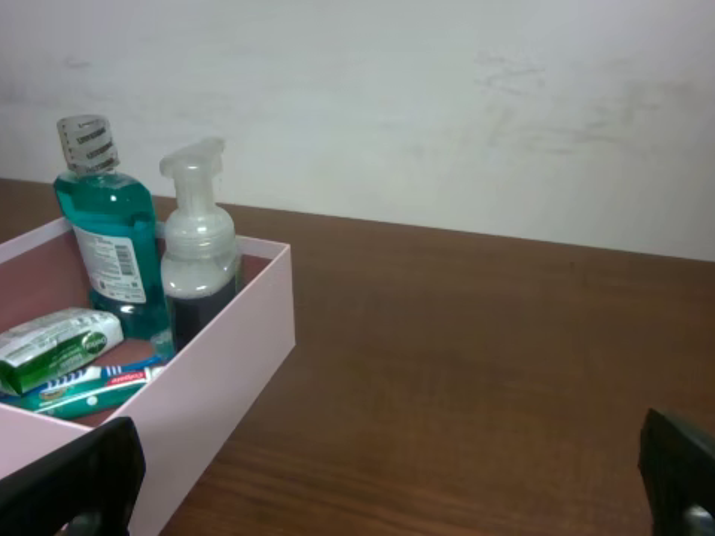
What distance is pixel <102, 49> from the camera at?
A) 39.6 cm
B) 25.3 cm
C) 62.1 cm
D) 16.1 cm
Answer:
C) 62.1 cm
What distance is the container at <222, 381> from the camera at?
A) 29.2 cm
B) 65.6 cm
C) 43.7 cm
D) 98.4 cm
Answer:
A) 29.2 cm
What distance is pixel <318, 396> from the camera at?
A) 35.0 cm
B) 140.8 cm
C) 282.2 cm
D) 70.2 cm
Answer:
A) 35.0 cm
